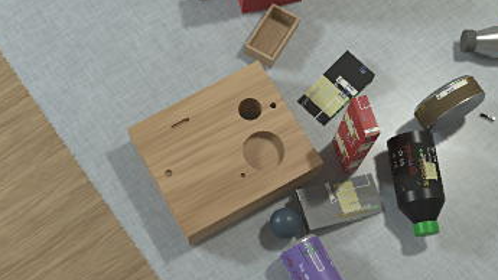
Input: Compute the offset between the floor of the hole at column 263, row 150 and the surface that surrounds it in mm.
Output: 13
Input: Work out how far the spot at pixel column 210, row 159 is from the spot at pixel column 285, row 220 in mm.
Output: 120
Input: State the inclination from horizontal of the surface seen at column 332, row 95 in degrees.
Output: 13
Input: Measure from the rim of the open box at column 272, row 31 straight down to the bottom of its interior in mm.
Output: 20
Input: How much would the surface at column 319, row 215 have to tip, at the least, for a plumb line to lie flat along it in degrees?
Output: 75
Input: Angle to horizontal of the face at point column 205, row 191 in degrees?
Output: 0
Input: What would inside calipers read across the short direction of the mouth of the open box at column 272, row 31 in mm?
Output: 37
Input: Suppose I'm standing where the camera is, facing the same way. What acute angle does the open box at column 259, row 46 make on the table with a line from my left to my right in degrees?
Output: 60
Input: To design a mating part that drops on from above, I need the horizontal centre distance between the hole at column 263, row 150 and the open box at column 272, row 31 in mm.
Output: 181
